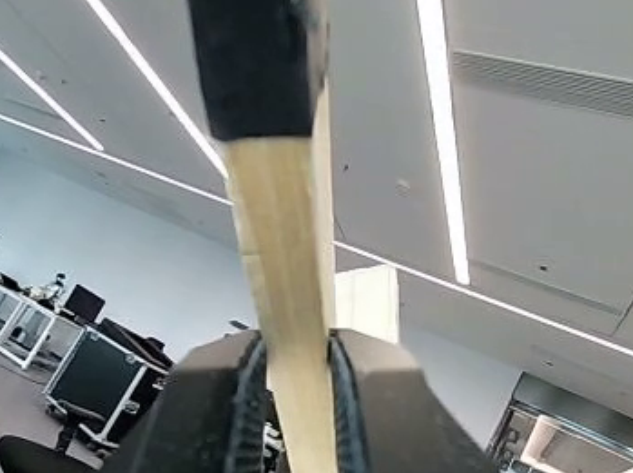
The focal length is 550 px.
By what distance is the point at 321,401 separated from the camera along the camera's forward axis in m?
0.10

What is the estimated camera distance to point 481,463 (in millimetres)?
61

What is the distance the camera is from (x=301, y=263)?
8.7cm

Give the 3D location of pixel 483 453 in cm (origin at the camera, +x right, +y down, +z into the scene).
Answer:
(2.0, 2.6, 6.3)

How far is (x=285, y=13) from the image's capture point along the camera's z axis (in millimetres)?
68

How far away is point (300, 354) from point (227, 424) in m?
0.03

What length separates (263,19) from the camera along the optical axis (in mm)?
68

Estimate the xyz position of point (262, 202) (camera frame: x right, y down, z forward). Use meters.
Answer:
(-0.008, -0.005, 0.081)

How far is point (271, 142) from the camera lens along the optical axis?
7.6 centimetres

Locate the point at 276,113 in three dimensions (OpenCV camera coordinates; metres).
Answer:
(-0.005, -0.016, 0.074)

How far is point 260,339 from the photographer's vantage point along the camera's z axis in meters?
0.09

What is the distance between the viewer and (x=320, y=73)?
7.8 centimetres

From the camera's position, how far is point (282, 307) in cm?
9.1

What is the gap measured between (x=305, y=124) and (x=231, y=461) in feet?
0.14
